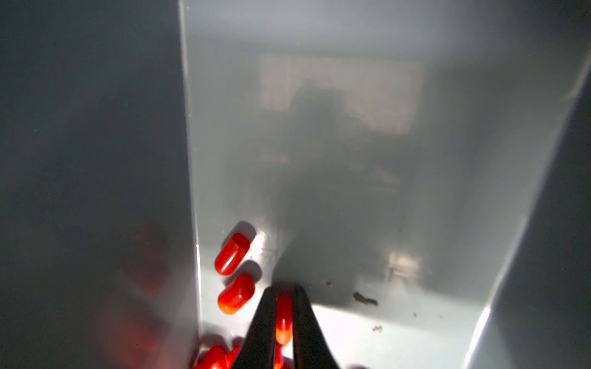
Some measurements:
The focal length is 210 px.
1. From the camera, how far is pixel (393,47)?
6.6 cm
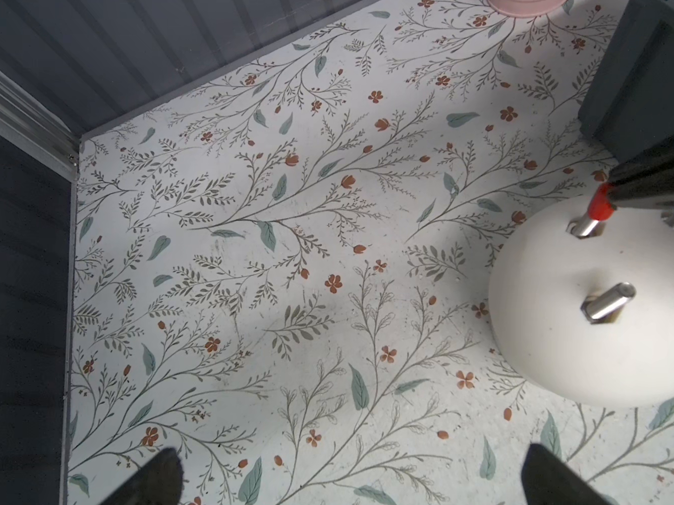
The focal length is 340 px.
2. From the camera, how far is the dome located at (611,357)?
16.0 cm
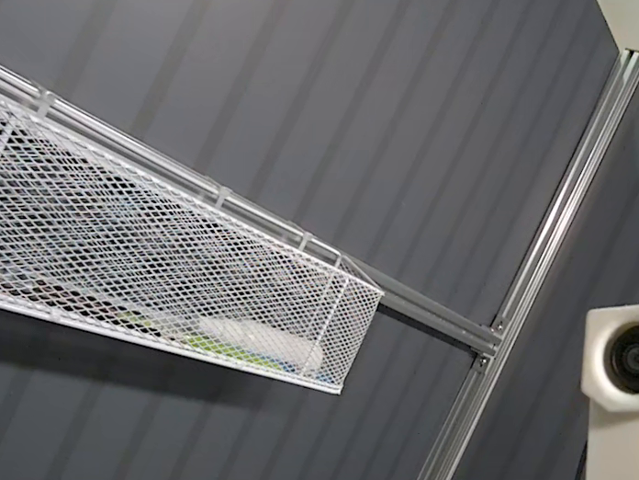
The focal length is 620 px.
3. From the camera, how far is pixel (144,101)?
59.4 cm
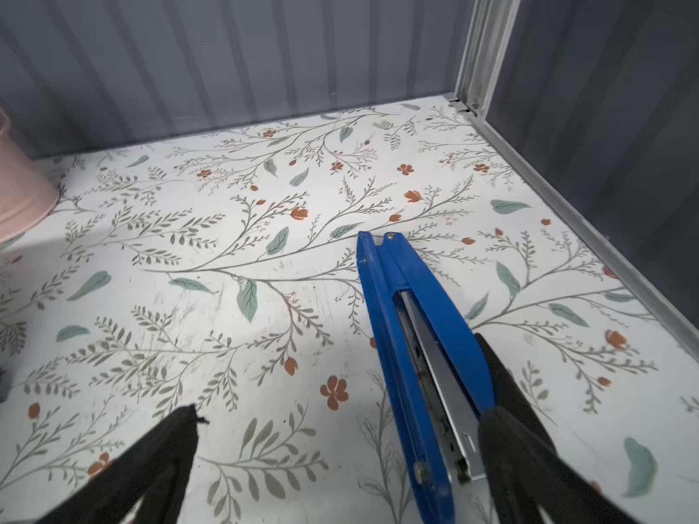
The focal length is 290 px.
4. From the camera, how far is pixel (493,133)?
34.4 cm
